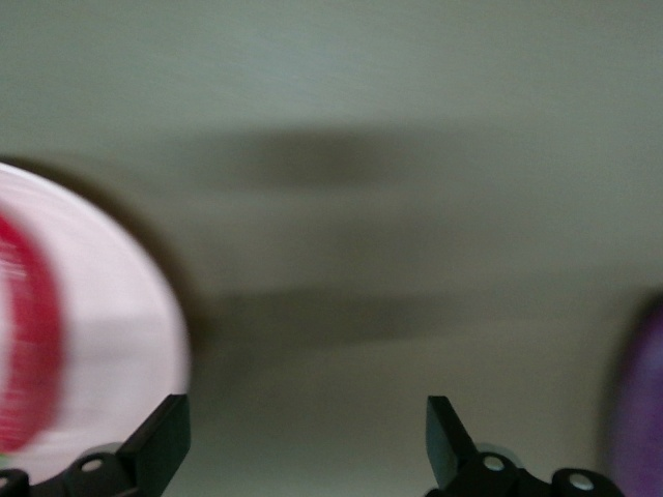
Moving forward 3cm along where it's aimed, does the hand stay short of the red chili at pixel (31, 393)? yes
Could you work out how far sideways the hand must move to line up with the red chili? left: 16.9cm
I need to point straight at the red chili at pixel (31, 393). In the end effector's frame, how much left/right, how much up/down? left: 16.9cm, then down: 2.8cm
